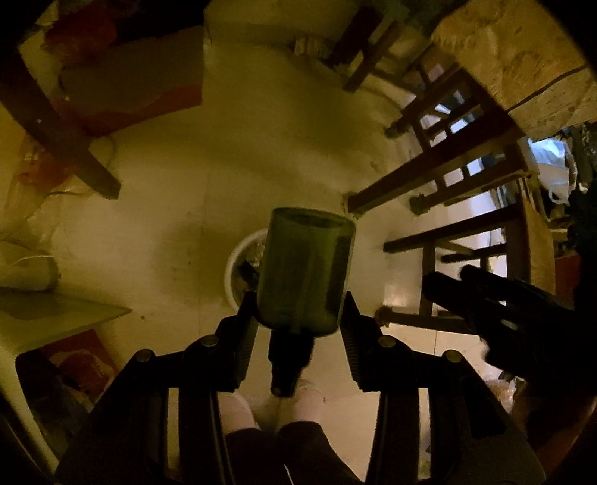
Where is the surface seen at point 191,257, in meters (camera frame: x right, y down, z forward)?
(-0.257, 0.042, 0.505)

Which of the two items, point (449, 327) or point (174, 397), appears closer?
point (449, 327)

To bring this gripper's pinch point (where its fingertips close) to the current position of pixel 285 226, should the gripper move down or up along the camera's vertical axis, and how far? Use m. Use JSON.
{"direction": "up", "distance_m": 0.040}

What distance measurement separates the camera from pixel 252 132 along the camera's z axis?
603mm

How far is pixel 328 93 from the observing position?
722 mm

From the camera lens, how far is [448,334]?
747mm

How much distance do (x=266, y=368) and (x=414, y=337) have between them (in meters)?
0.522

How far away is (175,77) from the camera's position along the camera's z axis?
0.415 metres

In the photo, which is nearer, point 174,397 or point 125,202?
point 174,397

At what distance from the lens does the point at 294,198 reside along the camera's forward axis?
0.605 metres

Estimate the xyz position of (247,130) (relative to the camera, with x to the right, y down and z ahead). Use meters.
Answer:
(-0.150, -0.319, 0.600)

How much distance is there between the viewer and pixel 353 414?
0.561 m

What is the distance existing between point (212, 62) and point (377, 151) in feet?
2.267

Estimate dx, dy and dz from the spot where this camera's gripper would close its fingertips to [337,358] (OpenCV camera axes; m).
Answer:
(0.109, 0.295, 0.444)

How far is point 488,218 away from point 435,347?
61.8 centimetres

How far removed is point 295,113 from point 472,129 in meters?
0.548

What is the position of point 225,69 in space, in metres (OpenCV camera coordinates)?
(-0.260, -0.604, 0.617)

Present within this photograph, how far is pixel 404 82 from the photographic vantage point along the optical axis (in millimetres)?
653

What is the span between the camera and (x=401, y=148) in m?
0.777

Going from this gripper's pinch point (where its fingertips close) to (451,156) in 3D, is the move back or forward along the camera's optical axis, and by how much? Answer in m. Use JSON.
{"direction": "forward", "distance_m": 0.183}

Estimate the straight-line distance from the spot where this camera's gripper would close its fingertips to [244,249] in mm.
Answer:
283

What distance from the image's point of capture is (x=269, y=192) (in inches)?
23.15

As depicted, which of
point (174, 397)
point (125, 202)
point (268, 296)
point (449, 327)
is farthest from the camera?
point (125, 202)

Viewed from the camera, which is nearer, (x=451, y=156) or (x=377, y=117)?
(x=451, y=156)

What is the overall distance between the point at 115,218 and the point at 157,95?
35.2 cm

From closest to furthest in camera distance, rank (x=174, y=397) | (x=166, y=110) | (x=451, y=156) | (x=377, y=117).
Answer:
(x=451, y=156), (x=174, y=397), (x=166, y=110), (x=377, y=117)

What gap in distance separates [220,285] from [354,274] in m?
0.354
